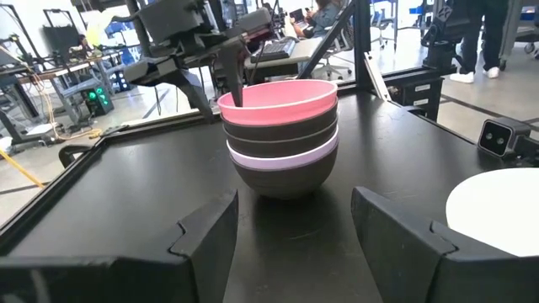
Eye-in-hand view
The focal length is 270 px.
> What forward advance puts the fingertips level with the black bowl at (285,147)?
~7.3 in
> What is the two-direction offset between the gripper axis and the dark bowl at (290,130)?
right: 0.4 in; down: 0.8 in
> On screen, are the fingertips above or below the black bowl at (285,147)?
below
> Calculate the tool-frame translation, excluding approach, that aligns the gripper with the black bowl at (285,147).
right: 0.1 in; down: 1.5 in
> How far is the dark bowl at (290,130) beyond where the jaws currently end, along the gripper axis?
~7.3 in
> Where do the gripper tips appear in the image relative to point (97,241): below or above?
above
